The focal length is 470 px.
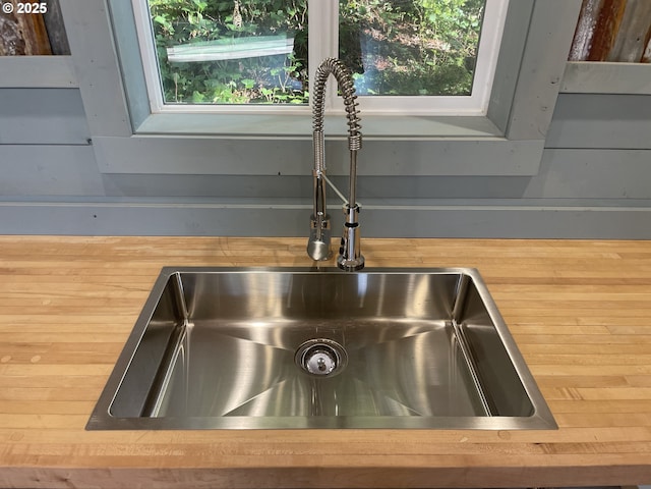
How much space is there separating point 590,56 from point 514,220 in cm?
41

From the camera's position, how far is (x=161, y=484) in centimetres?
66

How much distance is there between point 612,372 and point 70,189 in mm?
1249

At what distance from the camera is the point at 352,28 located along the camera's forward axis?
1.17 meters

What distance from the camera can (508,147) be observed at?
1115 mm

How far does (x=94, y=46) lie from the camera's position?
1.01 m

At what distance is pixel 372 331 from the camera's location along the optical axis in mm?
1098

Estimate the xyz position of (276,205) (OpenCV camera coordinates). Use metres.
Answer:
(-0.12, -0.10, 1.19)

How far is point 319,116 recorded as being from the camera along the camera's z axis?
949mm

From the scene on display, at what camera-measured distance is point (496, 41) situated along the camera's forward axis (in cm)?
118

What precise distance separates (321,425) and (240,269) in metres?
0.47

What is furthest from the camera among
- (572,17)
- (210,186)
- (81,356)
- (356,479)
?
(210,186)

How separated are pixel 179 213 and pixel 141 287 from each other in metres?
0.24

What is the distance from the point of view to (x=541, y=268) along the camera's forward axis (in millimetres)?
1106

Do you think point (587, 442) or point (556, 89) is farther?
point (556, 89)

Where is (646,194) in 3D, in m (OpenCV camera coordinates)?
(0.82, -0.13, 1.20)

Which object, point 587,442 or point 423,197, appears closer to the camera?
point 587,442

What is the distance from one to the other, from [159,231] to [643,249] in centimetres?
124

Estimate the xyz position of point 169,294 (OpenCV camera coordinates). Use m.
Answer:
(-0.35, 0.11, 1.06)

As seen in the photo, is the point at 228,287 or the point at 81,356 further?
the point at 228,287

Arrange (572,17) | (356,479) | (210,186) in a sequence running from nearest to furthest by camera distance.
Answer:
1. (356,479)
2. (572,17)
3. (210,186)

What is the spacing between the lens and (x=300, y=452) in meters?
0.65

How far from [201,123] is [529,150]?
0.80 m
